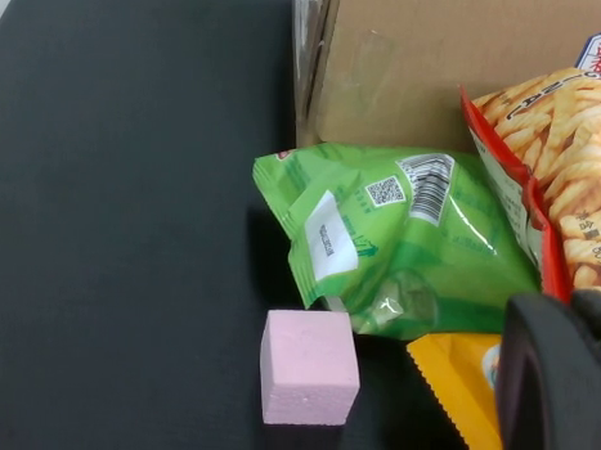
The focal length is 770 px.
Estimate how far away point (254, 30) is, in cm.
53.7
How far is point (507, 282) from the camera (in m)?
0.306
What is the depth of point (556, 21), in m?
0.353
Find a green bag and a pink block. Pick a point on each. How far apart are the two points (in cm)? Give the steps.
Green bag: pixel (399, 232), depth ≈ 31.3 cm
Pink block: pixel (308, 347), depth ≈ 29.3 cm
Offset in the image plane ≈ 5.6 cm
Depth offset = 31.3 - 29.3 = 2.0 cm
Straight-line distance = √(offset in the image plane² + depth offset²) = √(5.6² + 2.0²) = 5.9 cm
